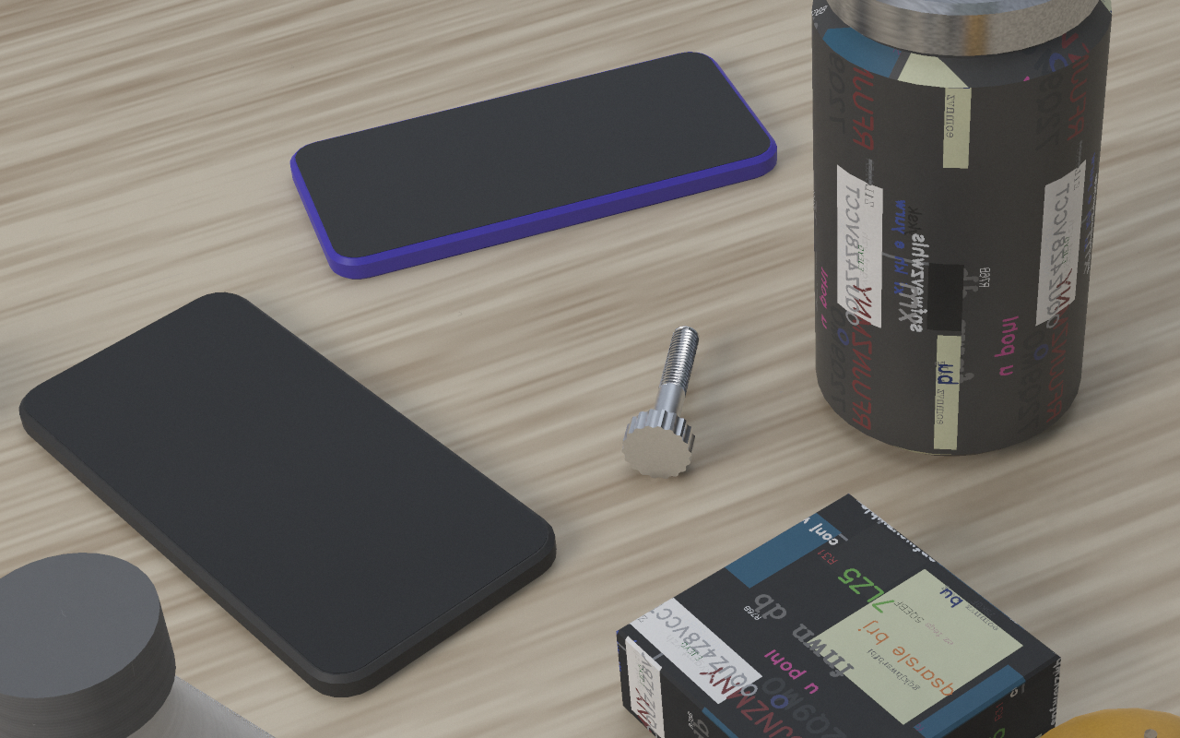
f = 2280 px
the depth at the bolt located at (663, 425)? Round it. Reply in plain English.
It's about 0.61m away.

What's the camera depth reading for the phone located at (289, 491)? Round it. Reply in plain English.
The depth is 0.62m.

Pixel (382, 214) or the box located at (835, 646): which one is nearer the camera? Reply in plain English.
Pretty sure it's the box located at (835, 646).

